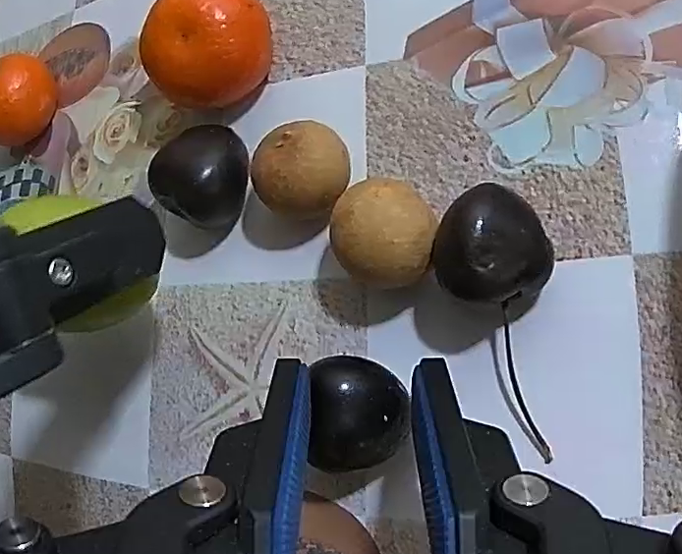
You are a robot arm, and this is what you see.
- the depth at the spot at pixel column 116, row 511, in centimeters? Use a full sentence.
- From where the picture was taken, the spot at pixel column 116, row 511 is about 17.0 centimeters away.
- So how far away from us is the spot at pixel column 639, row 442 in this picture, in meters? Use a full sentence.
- The range from the camera to the spot at pixel column 639, row 442 is 0.123 meters.
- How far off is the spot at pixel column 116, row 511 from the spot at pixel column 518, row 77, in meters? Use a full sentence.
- The spot at pixel column 116, row 511 lies at a distance from the spot at pixel column 518, row 77 of about 0.174 meters.
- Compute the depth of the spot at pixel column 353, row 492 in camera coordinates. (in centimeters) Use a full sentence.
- The spot at pixel column 353, row 492 appears at a camera distance of 14.6 centimeters.
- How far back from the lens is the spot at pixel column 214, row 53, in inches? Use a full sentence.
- The depth of the spot at pixel column 214, row 53 is 6.1 inches.
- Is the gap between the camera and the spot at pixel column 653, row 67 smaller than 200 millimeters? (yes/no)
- Yes.
